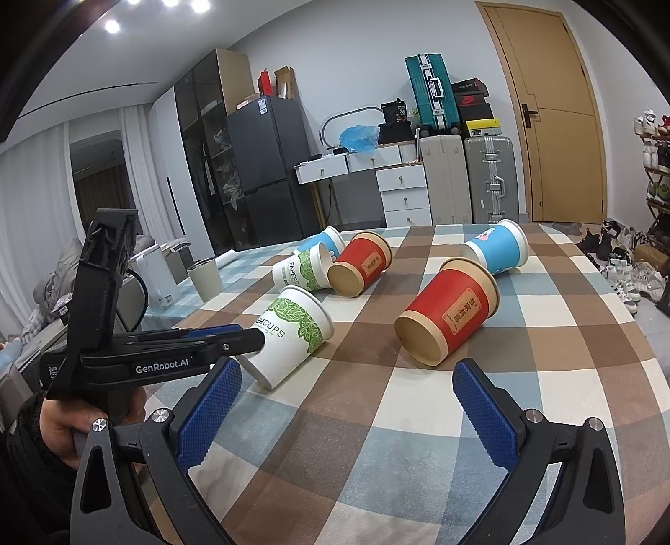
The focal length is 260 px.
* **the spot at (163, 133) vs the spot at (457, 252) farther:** The spot at (163, 133).
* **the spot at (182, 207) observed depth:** 2.74 m.
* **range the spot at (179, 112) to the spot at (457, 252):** 3.46 m.
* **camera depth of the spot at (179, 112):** 2.06 m.
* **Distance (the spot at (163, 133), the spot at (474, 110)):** 3.55 m.
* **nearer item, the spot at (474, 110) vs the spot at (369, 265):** The spot at (369, 265).
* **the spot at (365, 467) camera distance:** 0.14 m.
